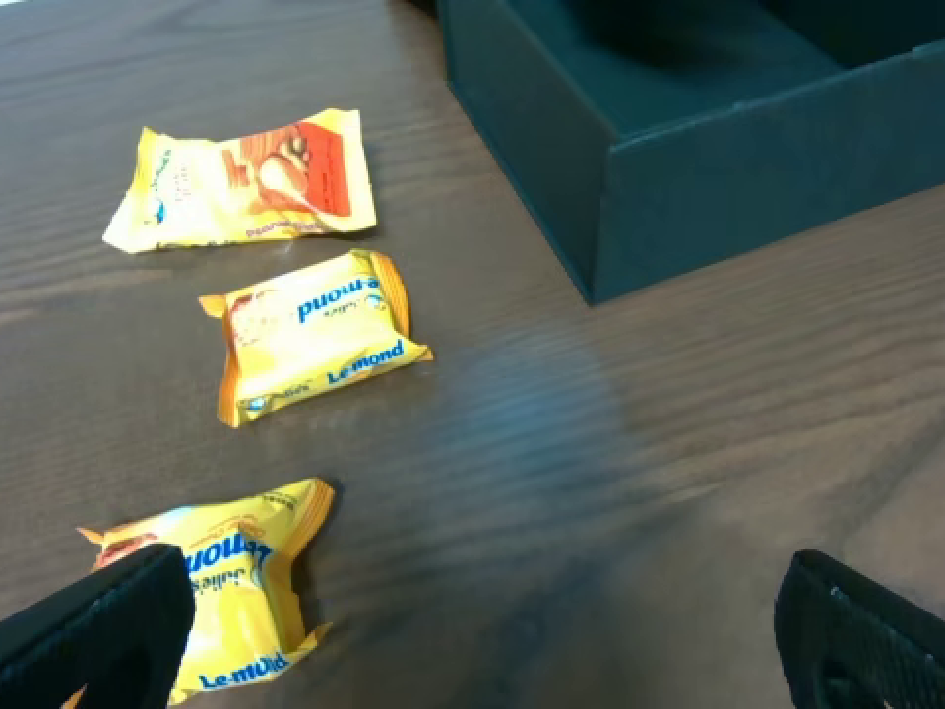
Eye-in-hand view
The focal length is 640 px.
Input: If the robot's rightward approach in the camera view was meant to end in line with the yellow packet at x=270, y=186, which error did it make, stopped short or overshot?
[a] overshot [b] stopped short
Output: a
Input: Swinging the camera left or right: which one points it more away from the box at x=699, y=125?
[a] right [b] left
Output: b
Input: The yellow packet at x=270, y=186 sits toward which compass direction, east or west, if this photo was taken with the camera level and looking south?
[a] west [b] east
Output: b
